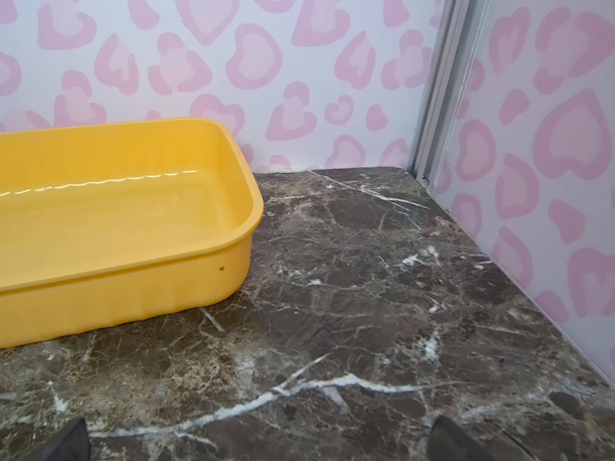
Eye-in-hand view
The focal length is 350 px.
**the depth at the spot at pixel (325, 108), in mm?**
475 millimetres

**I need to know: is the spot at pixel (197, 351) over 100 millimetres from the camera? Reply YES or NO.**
YES

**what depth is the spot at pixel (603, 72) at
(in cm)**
31.5 centimetres

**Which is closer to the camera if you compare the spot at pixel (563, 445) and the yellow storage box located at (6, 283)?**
the yellow storage box located at (6, 283)

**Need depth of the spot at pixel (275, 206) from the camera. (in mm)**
397 millimetres

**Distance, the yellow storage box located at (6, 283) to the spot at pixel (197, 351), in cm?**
12.4 centimetres

